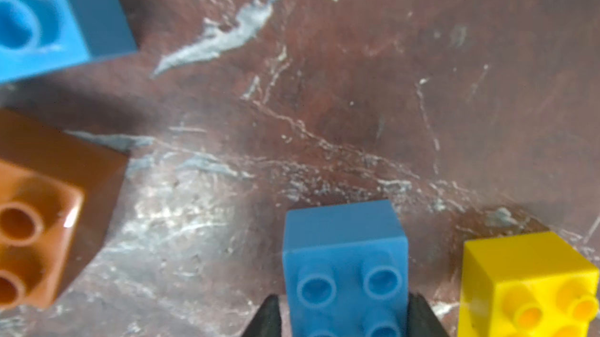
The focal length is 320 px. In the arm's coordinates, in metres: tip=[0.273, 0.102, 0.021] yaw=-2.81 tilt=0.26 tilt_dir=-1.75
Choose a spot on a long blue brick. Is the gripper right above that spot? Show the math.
Long blue brick: at (346, 238)
Going straight down, the gripper lands at: (344, 311)
Offset right in the picture ≈ 0.000 m
Offset up in the picture ≈ 0.027 m
Picture right, in the arm's axes = (cos(yaw), sin(yaw)) = (cos(-2.81), sin(-2.81)) = (-0.946, -0.326)
Picture up, in the arm's axes = (-sin(yaw), cos(yaw)) = (0.326, -0.946)
Move = offset right × picture right + offset up × picture up = 0.000 × (-0.946, -0.326) + 0.027 × (0.326, -0.946) = (0.009, -0.026) m
Target = tip + move = (0.273, 0.102) + (0.009, -0.026) = (0.282, 0.076) m
Length of the move = √(0.009² + (-0.026)²) = 0.028 m
Lined up (within 0.02 m)? 0.028 ≥ 0.02, so no
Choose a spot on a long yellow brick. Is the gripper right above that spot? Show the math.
Long yellow brick: at (532, 293)
Going straight down, the gripper lands at: (344, 311)
Offset right in the picture ≈ 0.053 m
Offset up in the picture ≈ 0.008 m
Picture right, in the arm's axes = (cos(yaw), sin(yaw)) = (cos(-2.81), sin(-2.81)) = (-0.946, -0.326)
Picture up, in the arm's axes = (-sin(yaw), cos(yaw)) = (0.326, -0.946)
Move = offset right × picture right + offset up × picture up = 0.053 × (-0.946, -0.326) + 0.008 × (0.326, -0.946) = (-0.048, -0.025) m
Target = tip + move = (0.273, 0.102) + (-0.048, -0.025) = (0.225, 0.077) m
Length of the move = √((-0.048)² + (-0.025)²) = 0.054 m
Lined up (within 0.02 m)? 0.054 ≥ 0.02, so no
